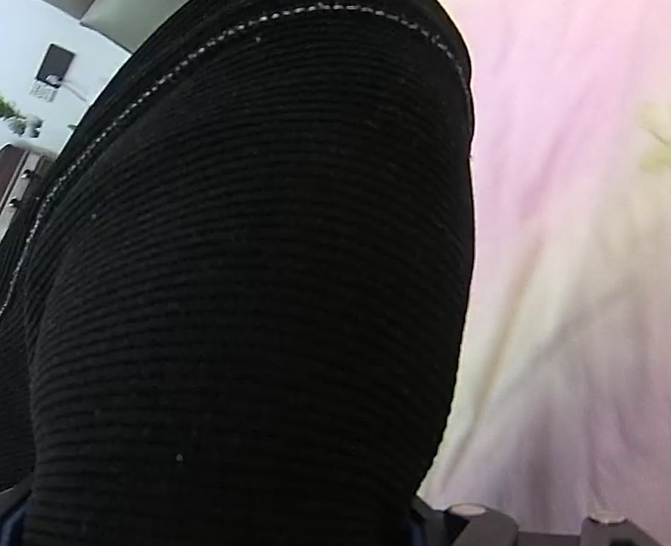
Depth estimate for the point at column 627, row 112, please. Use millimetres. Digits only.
315
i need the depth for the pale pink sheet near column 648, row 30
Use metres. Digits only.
0.318
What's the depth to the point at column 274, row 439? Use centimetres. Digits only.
8.9
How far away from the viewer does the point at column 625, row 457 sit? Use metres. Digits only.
0.219
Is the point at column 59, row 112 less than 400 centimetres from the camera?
Yes.
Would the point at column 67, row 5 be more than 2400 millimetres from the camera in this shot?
No.
